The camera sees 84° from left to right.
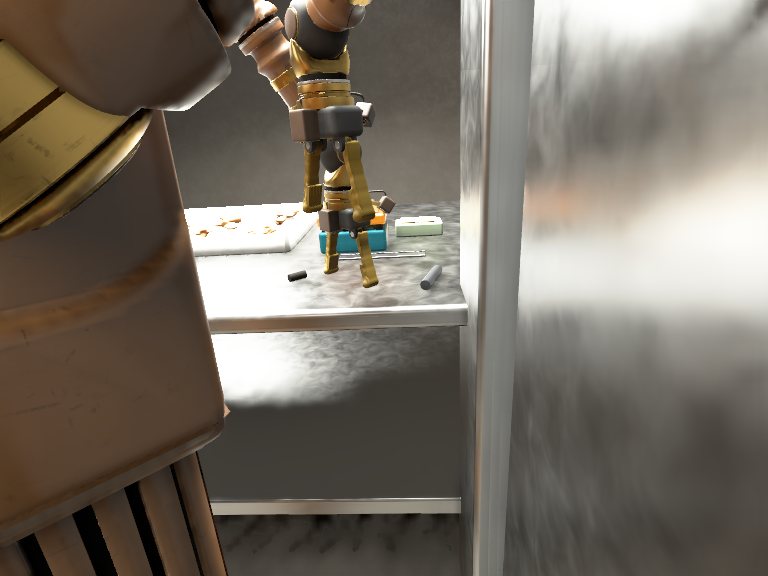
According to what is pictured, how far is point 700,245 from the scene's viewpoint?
192 mm

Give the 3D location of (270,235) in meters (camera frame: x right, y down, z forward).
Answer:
(-0.310, -0.144, 1.161)

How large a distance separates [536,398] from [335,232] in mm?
447

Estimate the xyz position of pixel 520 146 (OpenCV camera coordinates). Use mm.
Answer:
(181, -187, 562)

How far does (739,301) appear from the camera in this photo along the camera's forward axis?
0.17 metres

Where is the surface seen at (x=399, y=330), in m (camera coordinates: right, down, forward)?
(0.070, 0.191, 1.910)

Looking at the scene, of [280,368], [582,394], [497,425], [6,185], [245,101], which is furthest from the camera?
[245,101]

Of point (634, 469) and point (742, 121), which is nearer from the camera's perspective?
point (742, 121)

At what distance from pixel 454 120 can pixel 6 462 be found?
161.03 inches

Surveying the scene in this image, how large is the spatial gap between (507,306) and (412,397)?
867 millimetres

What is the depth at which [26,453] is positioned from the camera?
0.27m

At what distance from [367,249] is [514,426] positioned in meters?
0.35

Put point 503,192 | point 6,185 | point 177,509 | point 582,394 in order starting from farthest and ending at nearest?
point 503,192 → point 177,509 → point 582,394 → point 6,185

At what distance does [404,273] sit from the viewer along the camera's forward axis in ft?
3.14

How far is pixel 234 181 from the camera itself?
4.19 metres

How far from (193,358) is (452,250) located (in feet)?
2.79

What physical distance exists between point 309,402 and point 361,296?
0.74 metres

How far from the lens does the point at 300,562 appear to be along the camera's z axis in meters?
1.23

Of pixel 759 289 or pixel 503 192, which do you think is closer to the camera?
pixel 759 289

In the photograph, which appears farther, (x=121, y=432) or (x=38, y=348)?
(x=121, y=432)

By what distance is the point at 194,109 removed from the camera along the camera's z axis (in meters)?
3.97

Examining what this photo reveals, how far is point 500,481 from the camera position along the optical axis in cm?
76.8

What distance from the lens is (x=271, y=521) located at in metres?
1.36
